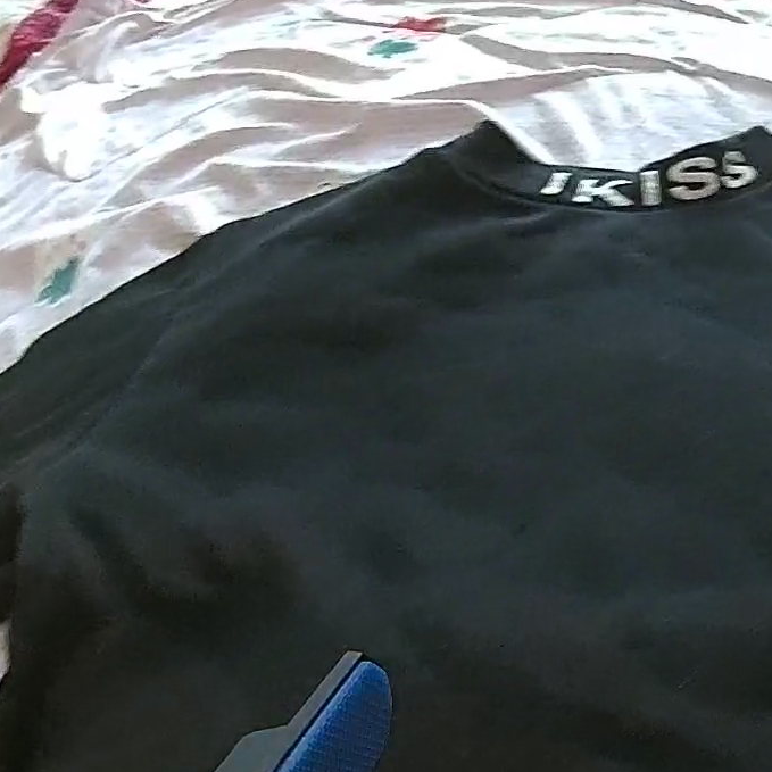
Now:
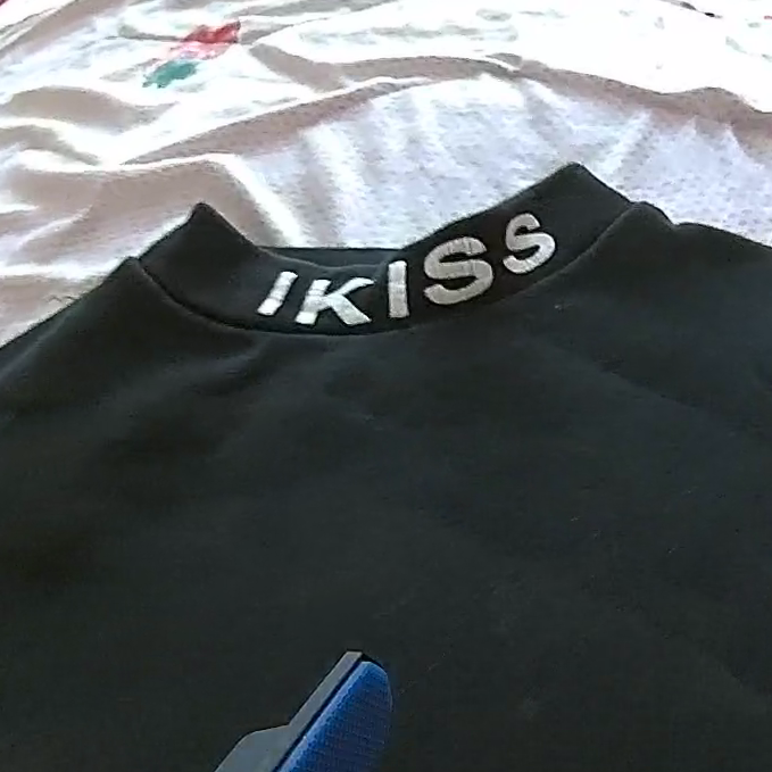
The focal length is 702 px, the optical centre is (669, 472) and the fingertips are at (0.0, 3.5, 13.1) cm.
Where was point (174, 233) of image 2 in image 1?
[465, 137]
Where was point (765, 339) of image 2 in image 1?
out of view
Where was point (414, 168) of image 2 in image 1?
[631, 126]
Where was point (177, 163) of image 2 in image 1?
[436, 102]
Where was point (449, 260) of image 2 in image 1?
[688, 171]
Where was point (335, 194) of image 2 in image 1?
[575, 136]
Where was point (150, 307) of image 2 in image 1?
[452, 180]
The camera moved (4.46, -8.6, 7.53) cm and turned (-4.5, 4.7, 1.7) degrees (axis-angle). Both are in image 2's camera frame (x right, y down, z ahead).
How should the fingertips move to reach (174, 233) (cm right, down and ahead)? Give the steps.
Same point in image 1: (465, 137)
Lens distortion: too large to triangulate
Depth by eye ≈ 17.6 cm
Right of the camera ≈ -16.0 cm
Down from the camera ≈ -7.7 cm
Offset = (right, down, depth) - fingertips = (-16.0, -7.7, 17.6) - (0.0, 3.5, 13.1) = (-16.0, -11.2, 4.5) cm
Between the fingers? no
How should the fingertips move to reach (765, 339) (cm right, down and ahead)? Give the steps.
Same point in image 1: out of view, so can't triangulate
Depth by eye ≈ 19.8 cm
Right of the camera = (x - centre x) × depth / focal length = (765 - 669) × 19.8 / 702 = 2.7 cm
Down from the camera = (y - centre y) × depth / focal length = (339 - 472) × 19.8 / 702 = -3.8 cm
Offset = (right, down, depth) - fingertips = (2.7, -3.8, 19.8) - (0.0, 3.5, 13.1) = (2.7, -7.3, 6.7) cm
Between the fingers? no
